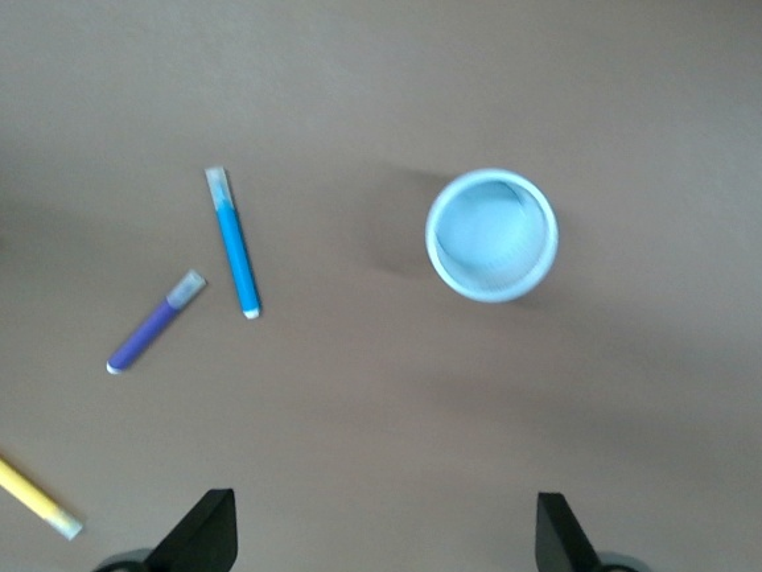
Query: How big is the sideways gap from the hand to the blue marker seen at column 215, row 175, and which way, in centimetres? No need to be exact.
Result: 17 centimetres to the left
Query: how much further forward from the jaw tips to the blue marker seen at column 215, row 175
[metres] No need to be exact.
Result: 0.29 metres
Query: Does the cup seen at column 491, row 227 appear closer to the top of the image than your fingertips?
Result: yes
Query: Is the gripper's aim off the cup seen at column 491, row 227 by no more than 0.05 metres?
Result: no
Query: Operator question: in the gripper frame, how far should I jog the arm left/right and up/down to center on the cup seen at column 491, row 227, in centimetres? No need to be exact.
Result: 7 centimetres to the right, then 11 centimetres up
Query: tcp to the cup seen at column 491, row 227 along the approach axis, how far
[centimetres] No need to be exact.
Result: 30 centimetres
